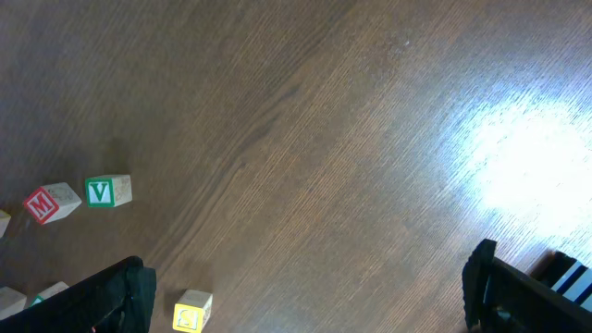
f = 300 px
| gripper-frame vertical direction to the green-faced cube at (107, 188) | down |
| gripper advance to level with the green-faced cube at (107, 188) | 0.194 meters |
